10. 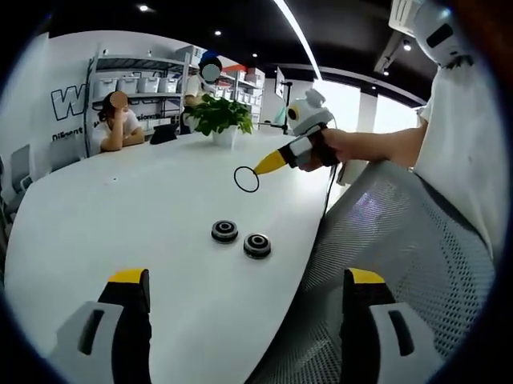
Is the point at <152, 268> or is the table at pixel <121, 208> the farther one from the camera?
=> The table at pixel <121, 208>
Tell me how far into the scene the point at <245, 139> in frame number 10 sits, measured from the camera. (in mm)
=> 1252 mm
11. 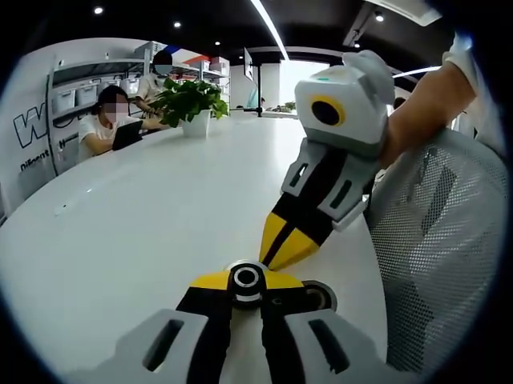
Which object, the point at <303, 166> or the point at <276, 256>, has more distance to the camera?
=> The point at <303, 166>
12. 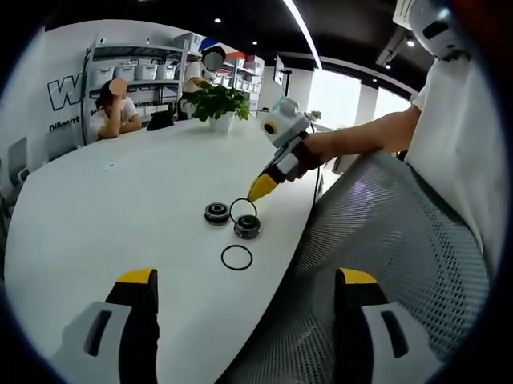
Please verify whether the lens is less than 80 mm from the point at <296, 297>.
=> No
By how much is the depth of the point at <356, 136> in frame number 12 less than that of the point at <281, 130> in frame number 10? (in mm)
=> 2238 mm
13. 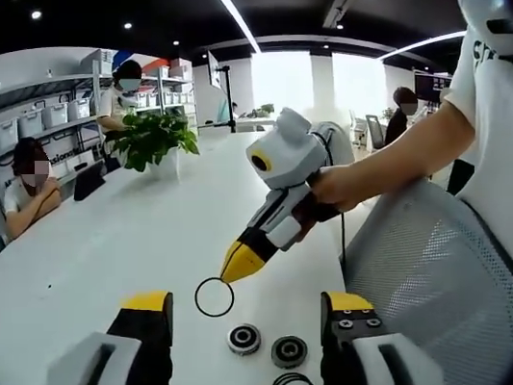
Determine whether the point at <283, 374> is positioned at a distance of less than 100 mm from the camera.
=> No
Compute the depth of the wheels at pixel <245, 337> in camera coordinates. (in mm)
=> 196 mm
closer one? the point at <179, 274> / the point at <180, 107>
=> The point at <179, 274>
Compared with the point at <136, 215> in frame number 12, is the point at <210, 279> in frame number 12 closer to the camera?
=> Yes
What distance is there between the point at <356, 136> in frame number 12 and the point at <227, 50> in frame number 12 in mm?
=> 4819 mm
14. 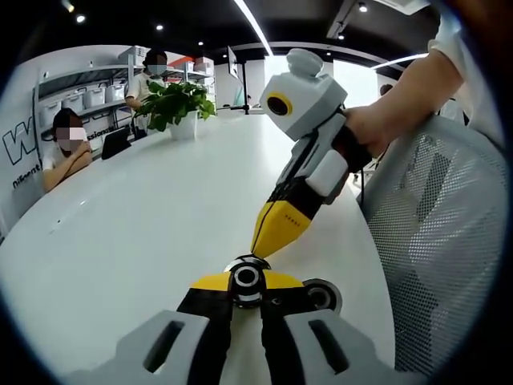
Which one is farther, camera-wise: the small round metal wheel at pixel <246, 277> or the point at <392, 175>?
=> The point at <392, 175>
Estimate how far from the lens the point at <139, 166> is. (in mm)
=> 432 mm
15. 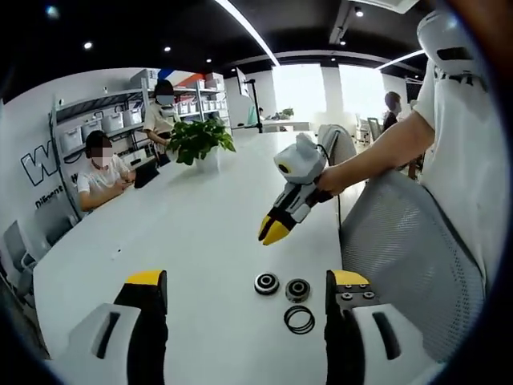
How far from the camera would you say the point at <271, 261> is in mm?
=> 325 mm
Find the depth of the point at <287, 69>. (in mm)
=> 4557 mm
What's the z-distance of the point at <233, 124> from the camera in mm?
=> 5445 mm
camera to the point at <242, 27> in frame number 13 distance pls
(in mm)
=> 3072 mm
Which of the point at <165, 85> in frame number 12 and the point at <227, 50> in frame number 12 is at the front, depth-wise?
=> The point at <165, 85> in frame number 12
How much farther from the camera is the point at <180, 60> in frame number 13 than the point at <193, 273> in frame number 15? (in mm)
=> 3626 mm
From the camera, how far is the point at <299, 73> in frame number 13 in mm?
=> 5019 mm
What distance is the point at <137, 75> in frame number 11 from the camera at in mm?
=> 1849 mm
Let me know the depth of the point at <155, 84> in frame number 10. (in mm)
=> 1667 mm
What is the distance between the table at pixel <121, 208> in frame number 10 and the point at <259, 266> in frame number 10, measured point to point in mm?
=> 324 mm
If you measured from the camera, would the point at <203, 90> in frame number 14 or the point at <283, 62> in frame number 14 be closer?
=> The point at <203, 90> in frame number 14
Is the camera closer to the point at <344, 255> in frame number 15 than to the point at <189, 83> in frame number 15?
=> Yes
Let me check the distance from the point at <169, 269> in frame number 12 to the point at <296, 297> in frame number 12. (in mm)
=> 167 mm
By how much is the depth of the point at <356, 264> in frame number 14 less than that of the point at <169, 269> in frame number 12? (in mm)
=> 47 mm
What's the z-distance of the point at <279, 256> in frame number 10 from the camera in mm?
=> 249 mm
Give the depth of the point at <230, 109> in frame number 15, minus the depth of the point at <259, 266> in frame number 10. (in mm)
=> 5074 mm
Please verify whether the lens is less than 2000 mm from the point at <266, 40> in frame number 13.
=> No
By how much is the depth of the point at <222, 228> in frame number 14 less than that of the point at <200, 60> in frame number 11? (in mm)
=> 3088 mm
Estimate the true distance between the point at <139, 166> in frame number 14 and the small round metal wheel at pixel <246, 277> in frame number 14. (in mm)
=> 485 mm
